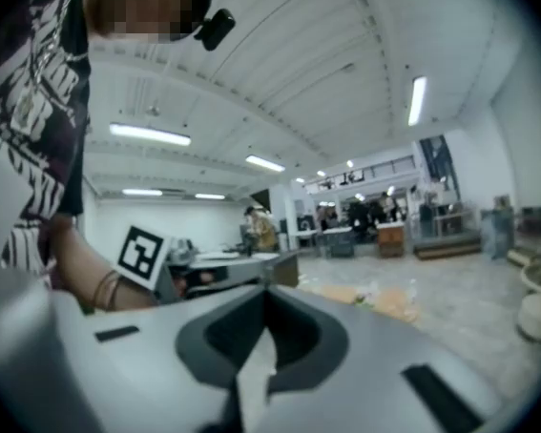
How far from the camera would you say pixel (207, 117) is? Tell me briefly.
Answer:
Looks like 1.89m.
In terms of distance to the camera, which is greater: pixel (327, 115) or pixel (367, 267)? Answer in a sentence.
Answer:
That's pixel (367, 267).
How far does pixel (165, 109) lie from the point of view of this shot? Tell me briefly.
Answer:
1.47m.
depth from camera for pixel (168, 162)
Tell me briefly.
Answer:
Around 2.93m.
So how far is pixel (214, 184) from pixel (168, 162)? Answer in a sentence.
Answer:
I get 2.22m.
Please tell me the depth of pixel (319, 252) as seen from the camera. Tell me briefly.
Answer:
4.39m from the camera.
